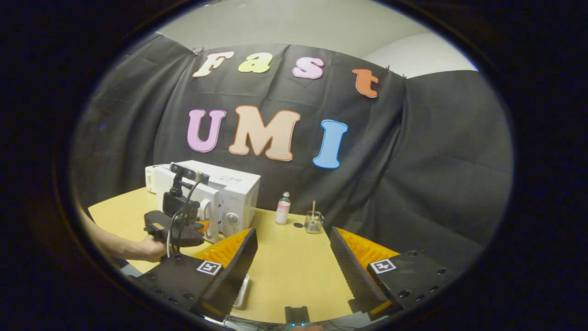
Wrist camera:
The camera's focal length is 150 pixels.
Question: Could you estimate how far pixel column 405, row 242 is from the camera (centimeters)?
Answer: About 50.1 centimeters.

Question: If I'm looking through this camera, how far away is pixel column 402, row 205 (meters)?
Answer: About 0.619 meters.

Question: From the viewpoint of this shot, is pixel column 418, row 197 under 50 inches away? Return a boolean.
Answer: True

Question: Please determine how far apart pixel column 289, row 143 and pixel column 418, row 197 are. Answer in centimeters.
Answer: About 76.9 centimeters.

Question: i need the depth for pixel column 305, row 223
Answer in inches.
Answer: About 29.0 inches.

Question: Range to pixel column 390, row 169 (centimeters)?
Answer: About 77.9 centimeters.

